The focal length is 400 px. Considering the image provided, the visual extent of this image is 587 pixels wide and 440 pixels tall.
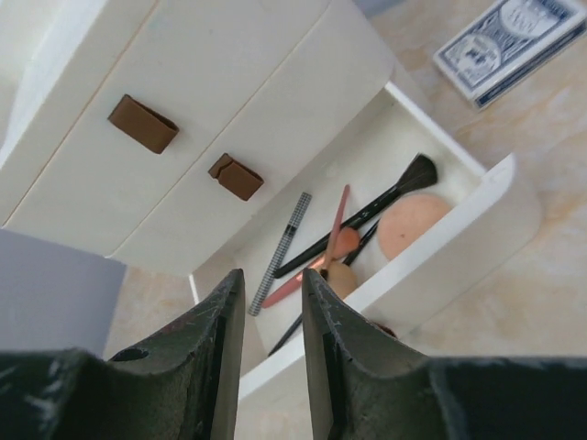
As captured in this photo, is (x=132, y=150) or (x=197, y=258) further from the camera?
(x=197, y=258)

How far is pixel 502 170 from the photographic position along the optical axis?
8.40 inches

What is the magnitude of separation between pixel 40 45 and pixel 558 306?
45.0 cm

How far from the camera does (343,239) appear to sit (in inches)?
12.98

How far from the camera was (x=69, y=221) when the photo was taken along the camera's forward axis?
0.274 meters

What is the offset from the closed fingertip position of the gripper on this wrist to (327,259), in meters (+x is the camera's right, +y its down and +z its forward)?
(0.035, 0.011, 0.173)

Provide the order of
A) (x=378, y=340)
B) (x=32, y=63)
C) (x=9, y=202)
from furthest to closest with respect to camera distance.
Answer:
(x=32, y=63) → (x=9, y=202) → (x=378, y=340)

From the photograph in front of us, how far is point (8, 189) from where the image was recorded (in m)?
0.241

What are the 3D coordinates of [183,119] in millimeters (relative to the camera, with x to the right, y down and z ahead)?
(-69, -63, 247)

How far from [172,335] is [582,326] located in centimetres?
24.4

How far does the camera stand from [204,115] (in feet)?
0.819

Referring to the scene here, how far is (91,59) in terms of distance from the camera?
20.4cm

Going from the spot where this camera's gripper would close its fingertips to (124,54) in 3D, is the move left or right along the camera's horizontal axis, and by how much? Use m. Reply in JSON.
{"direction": "left", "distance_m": 0.083}

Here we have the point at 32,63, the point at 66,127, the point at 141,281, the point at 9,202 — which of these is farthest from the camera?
the point at 141,281

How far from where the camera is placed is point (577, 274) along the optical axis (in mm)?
240

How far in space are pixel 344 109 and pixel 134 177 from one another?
154 mm

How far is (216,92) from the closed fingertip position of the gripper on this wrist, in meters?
0.142

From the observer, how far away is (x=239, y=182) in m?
0.287

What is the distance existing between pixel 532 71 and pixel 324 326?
0.299m

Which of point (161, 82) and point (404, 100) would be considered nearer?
point (161, 82)

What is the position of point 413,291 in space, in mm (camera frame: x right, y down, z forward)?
(74, 44, 246)

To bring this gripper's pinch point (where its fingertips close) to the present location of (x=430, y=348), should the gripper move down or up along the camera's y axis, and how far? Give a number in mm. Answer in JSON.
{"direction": "down", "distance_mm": 70}

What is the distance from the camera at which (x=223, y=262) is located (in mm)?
411

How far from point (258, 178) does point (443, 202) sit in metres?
0.136

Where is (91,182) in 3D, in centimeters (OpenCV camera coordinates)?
(-13.3, -2.4, 25.7)

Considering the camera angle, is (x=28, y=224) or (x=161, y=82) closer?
(x=161, y=82)

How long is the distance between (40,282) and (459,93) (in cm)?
59.8
